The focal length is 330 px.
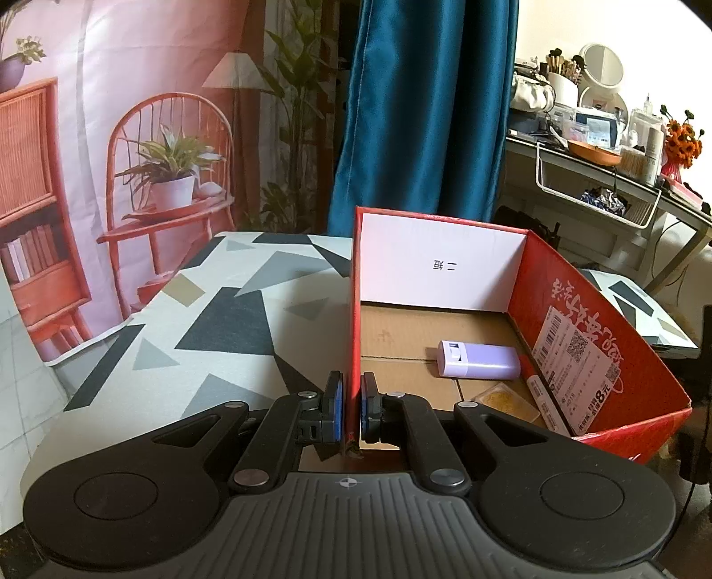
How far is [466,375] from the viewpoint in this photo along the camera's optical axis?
27.9 centimetres

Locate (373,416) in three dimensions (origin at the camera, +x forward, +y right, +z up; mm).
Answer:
(102, 7, -37)

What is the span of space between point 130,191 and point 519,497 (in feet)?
2.825

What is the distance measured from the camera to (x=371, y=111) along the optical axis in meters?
0.625

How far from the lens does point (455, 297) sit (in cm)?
37.6

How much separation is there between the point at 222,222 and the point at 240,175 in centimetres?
14.9

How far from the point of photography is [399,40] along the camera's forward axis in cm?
55.3

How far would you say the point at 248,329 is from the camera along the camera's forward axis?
0.341m

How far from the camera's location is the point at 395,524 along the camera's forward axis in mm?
47

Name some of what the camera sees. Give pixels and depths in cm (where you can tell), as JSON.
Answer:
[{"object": "marker", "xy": [545, 401], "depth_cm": 24.8}, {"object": "patterned bench", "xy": [232, 320], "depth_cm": 35.0}, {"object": "small gold-filled clear case", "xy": [505, 401]}, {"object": "lilac case", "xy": [478, 360], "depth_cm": 27.9}]

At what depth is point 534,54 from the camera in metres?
0.758

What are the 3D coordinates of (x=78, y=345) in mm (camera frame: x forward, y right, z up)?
(578, -647, -105)

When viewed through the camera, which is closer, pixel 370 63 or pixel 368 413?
pixel 368 413

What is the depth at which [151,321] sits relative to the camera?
328 mm

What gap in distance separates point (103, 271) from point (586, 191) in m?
1.224

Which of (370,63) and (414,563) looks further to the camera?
(370,63)

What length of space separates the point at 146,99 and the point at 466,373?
84.6 centimetres

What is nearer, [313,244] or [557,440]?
[557,440]
